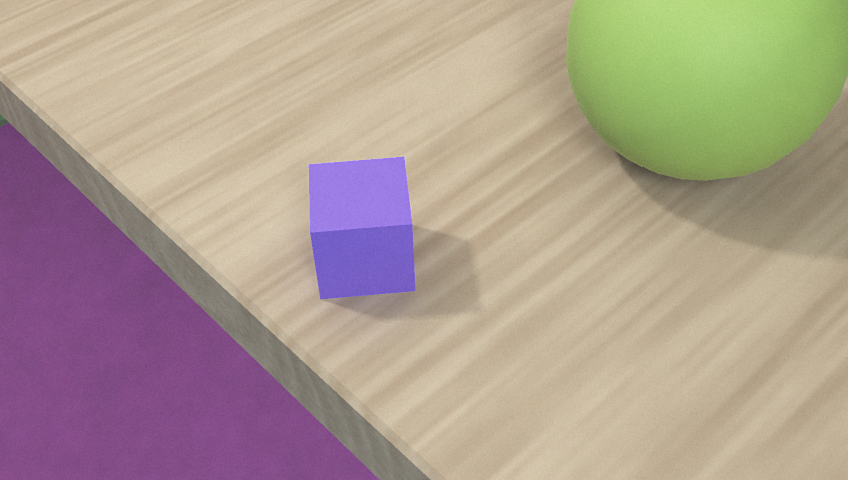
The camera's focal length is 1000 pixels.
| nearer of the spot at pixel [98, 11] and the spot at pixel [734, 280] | the spot at pixel [734, 280] |
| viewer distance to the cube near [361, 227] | 26.1 centimetres |
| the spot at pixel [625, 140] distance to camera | 28.4 centimetres |
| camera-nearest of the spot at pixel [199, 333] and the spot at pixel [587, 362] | the spot at pixel [587, 362] |
